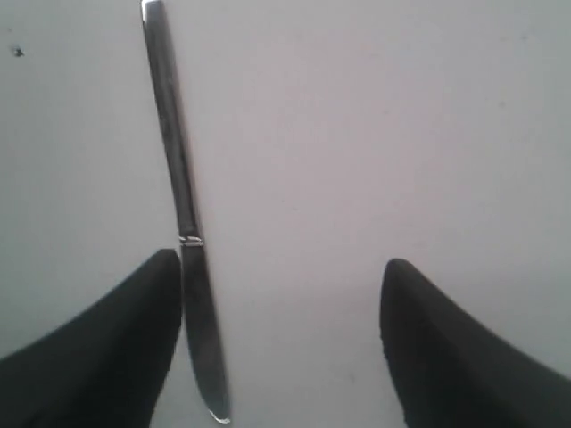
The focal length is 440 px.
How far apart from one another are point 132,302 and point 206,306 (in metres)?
0.15

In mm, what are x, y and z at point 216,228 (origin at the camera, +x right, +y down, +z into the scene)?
(-35, 18, 226)

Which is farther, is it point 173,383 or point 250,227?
point 250,227

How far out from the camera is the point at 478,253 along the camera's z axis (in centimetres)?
22.4

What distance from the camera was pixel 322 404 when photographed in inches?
9.37

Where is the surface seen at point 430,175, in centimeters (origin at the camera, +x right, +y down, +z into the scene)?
(7.3, -0.9, 21.9)

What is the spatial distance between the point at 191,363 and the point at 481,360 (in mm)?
190

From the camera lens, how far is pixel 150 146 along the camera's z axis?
221 millimetres

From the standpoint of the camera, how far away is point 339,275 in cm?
22.8

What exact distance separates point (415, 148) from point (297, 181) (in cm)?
6.0

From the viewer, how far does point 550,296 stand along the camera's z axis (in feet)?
0.74

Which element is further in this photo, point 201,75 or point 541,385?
point 201,75

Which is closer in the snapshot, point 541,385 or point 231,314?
point 541,385

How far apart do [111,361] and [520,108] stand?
21.1cm

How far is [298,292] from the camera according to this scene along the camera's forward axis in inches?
9.04

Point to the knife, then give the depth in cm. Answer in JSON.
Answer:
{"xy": [184, 215], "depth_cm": 22.4}

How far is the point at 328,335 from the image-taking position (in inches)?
9.15

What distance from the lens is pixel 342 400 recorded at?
23.7cm
